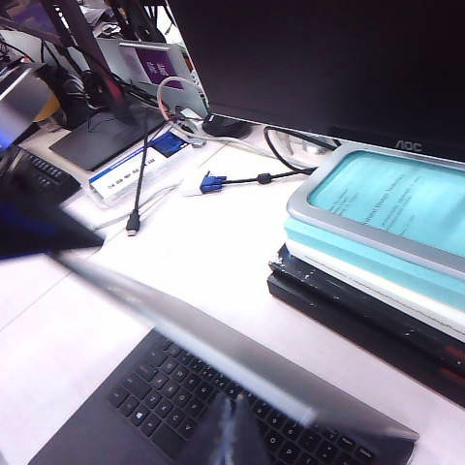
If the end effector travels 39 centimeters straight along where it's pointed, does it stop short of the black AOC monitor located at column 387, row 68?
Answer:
Nope.
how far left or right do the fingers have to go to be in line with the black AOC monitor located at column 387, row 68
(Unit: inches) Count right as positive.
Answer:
3.4
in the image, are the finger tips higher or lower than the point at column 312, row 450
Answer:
Higher.
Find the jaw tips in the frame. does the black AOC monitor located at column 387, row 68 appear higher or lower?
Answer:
Higher.
